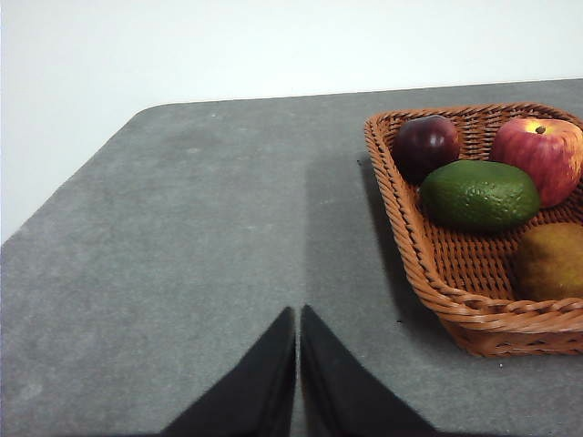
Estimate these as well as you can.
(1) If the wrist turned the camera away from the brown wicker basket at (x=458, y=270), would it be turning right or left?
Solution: Left
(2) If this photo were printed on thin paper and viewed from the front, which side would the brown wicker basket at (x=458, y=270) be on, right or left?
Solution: Right
